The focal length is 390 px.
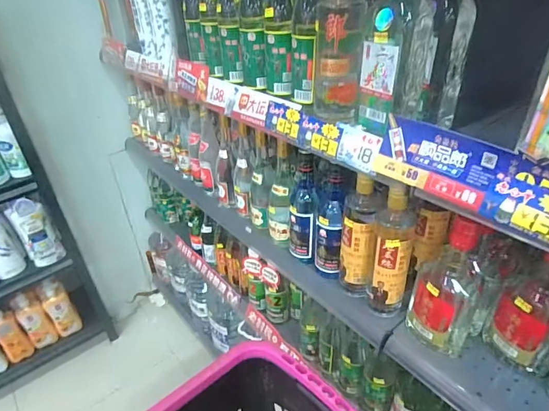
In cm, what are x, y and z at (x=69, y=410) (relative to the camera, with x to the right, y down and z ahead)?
(-84.4, 84.4, 153.0)

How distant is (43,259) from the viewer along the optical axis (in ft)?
4.412

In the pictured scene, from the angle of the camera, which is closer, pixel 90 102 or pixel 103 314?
pixel 90 102

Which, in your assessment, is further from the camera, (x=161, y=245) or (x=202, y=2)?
(x=161, y=245)

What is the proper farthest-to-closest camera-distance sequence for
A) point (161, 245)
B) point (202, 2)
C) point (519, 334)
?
point (161, 245)
point (202, 2)
point (519, 334)

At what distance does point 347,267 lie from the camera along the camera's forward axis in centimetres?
74.2

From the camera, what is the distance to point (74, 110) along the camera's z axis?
1.290 m

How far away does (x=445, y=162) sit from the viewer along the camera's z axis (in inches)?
18.82

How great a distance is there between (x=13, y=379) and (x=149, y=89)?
125.8 cm

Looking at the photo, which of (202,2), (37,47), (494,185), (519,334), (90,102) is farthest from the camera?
(90,102)

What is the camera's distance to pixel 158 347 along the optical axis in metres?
1.751

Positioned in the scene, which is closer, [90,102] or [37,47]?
[37,47]

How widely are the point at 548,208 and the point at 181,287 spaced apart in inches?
54.46

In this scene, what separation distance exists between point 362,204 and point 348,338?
13.91 inches

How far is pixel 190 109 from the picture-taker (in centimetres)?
101.8

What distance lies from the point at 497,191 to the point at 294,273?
0.551 metres

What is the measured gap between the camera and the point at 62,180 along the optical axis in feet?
4.537

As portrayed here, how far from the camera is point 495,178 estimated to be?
44.0 centimetres

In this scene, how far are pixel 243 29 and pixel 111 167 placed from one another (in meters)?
1.039

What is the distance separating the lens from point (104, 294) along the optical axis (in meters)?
1.687

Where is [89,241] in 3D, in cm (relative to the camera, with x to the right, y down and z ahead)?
(-77.6, 15.3, 156.5)

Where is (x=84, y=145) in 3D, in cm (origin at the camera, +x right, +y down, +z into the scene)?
(-70.8, -22.4, 139.3)

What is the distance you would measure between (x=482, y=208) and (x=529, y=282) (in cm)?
23.7
